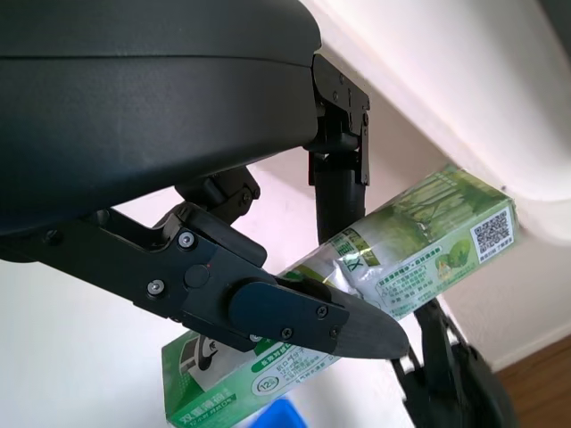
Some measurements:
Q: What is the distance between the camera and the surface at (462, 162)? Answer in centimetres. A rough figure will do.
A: Roughly 62 cm from the viewpoint.
